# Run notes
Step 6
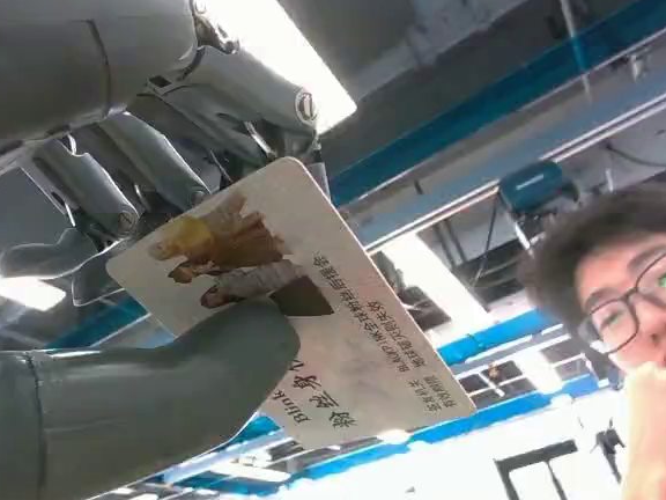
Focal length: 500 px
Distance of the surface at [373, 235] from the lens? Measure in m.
2.77 m

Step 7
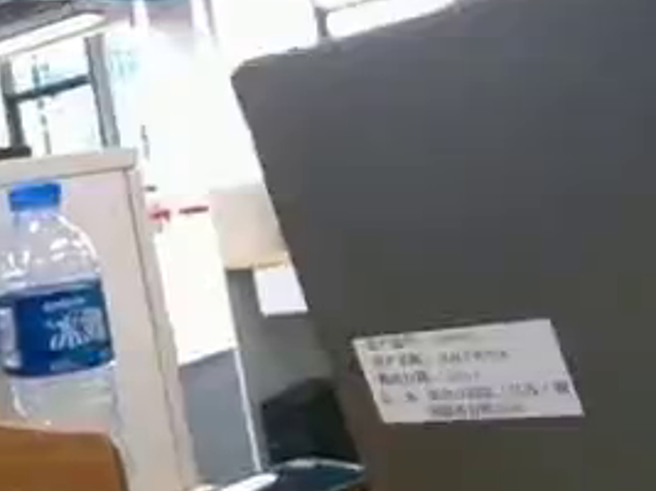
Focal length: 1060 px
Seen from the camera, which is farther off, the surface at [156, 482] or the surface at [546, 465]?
the surface at [156, 482]

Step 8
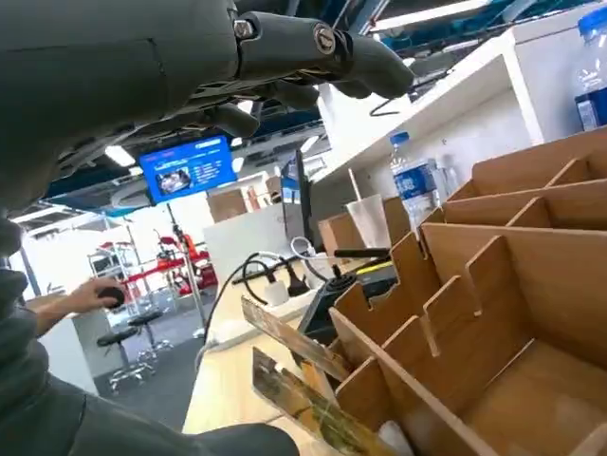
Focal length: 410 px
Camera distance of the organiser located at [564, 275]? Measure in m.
0.15 m

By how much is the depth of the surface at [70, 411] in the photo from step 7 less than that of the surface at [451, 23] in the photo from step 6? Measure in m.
1.41 m

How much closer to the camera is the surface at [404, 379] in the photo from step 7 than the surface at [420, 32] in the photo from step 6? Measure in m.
1.72 m

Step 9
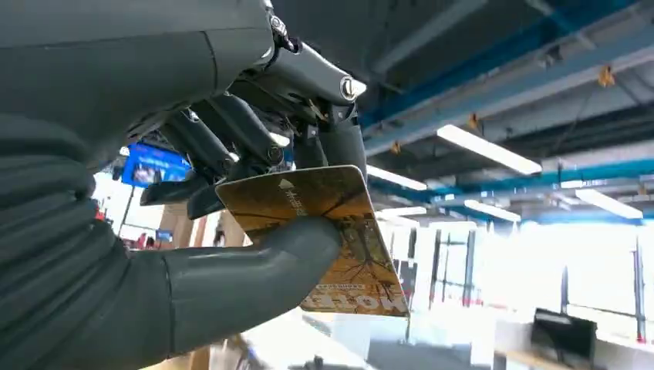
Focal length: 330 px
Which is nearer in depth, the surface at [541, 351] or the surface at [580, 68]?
the surface at [580, 68]

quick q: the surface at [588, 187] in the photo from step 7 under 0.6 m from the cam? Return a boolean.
true

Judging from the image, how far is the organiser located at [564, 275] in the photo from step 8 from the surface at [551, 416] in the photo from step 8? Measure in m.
0.05 m

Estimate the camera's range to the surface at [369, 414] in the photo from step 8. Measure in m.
0.17 m

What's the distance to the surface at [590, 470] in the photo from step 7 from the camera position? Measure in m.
0.31 m

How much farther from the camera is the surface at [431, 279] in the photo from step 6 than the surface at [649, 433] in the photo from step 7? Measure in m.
2.74 m

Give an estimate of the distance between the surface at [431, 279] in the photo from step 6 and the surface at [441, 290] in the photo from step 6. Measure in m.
0.15 m

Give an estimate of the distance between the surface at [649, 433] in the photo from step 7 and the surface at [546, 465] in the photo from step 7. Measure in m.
0.03 m

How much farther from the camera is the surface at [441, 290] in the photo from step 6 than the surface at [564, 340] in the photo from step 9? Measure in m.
0.91 m

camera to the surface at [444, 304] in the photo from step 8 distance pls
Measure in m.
0.18 m

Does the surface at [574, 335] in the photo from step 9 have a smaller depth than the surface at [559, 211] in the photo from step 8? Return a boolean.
false

